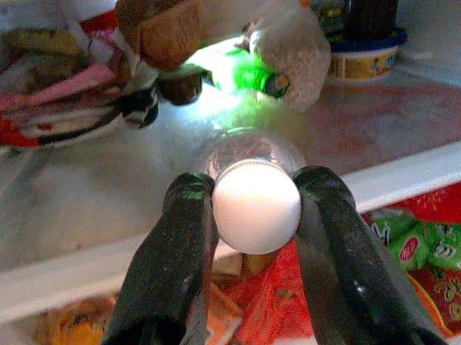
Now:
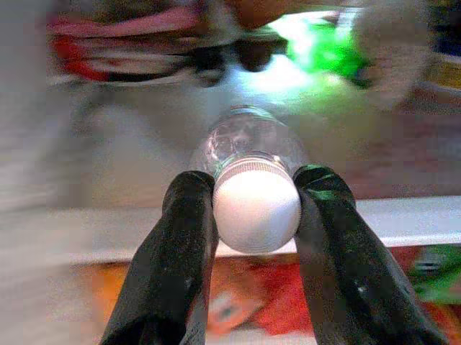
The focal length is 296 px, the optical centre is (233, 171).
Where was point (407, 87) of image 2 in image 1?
[318, 87]
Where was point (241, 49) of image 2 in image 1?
[167, 88]
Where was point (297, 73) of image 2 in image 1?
[225, 97]
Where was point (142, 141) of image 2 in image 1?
[84, 190]
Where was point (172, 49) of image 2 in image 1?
[102, 101]
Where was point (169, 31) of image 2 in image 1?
[94, 86]
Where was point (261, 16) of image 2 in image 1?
[176, 56]
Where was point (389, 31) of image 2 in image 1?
[288, 44]
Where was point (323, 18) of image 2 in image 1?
[234, 45]
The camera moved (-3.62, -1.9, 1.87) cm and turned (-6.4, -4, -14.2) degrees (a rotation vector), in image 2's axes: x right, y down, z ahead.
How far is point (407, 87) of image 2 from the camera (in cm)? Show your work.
Same point in image 1: (318, 87)
Lens distortion: small
Without the rotation = (318, 87) rotated by (6.4, 4, 14.2) degrees = (368, 76)
Parallax in x = 368 - 407 = -39 px
Pixels from centre = 368 - 233 = 135 px
Depth = (focal length · move right - pixels from centre · move ahead) / parallax = (296 · (-3.62) - 135 · 1.87) / (-39) = (-1071.52 - 252.45) / (-39) = -1323.97 / (-39) = 33.9 cm
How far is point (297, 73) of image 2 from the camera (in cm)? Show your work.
Same point in image 1: (225, 97)
Lens distortion: small
Without the rotation = (225, 97) rotated by (6.4, 4, 14.2) degrees = (269, 64)
Parallax in x = 269 - 297 = -28 px
Pixels from centre = 269 - 233 = 36 px
Depth = (focal length · move right - pixels from centre · move ahead) / parallax = (296 · (-3.62) - 36 · 1.87) / (-28) = (-1071.52 - 67.32) / (-28) = -1138.84 / (-28) = 40.7 cm
